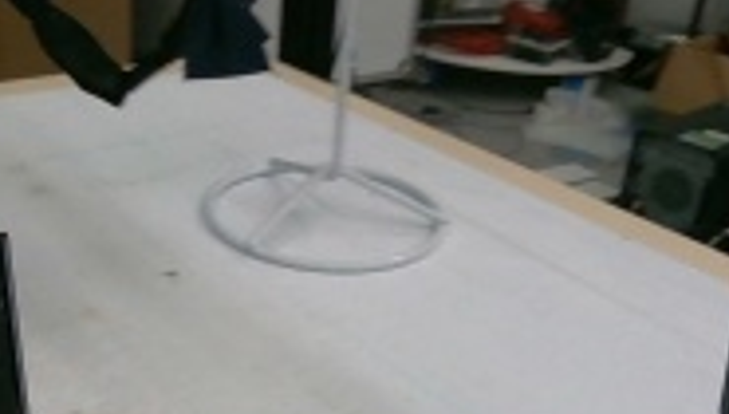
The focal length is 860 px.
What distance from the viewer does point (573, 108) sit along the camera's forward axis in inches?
109.85

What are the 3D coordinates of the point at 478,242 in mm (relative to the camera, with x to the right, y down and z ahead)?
(62, 20, 479)

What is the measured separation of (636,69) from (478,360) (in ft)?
9.879

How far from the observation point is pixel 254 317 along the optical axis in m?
0.386

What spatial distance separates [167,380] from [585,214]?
301 millimetres

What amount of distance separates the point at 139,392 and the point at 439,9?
2981 mm

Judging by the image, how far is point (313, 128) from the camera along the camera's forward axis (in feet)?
2.051

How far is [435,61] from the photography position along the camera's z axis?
3.012 meters

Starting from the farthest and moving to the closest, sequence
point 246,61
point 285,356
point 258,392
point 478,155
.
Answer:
1. point 478,155
2. point 246,61
3. point 285,356
4. point 258,392

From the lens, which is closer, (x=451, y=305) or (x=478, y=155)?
(x=451, y=305)

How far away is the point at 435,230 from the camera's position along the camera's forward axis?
47.7 centimetres

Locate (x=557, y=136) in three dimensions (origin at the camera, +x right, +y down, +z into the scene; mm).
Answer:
(595, -219, 2756)

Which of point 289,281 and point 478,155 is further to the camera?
point 478,155

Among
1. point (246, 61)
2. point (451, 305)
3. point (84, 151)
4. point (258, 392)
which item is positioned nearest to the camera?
point (258, 392)

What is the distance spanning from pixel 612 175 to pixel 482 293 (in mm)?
2129

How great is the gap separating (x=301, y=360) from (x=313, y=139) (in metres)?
0.270

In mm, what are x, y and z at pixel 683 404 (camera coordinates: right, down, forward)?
(129, 81, 359)

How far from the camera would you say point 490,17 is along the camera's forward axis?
10.251 ft

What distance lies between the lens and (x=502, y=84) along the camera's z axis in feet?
10.592

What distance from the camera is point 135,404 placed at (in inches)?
12.55

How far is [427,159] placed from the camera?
0.590m

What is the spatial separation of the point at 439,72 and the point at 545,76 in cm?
37.6

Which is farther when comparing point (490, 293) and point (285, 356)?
point (490, 293)
